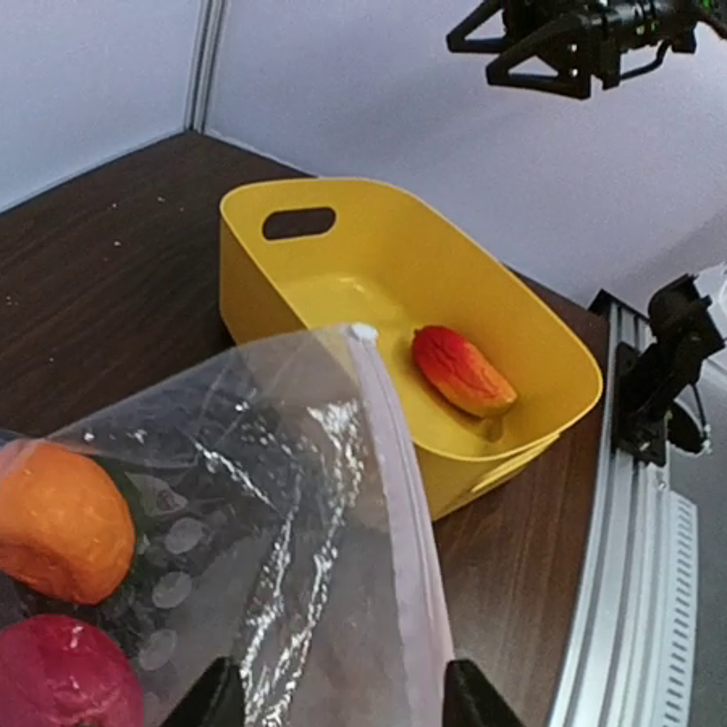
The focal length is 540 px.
Does the red-pink fruit seen at column 448, row 359 measure wider than 3 centimetres across?
[a] Yes
[b] No
[a] Yes
distance from camera to the orange fruit seen at column 13, row 524?
[a] 11.0 centimetres
[b] 18.4 centimetres
[c] 6.5 centimetres
[d] 31.0 centimetres
[b] 18.4 centimetres
What's nearer the camera in this picture, the red-pink fruit seen at column 448, row 359 or the yellow tub?
[a] the yellow tub
[b] the red-pink fruit
[b] the red-pink fruit
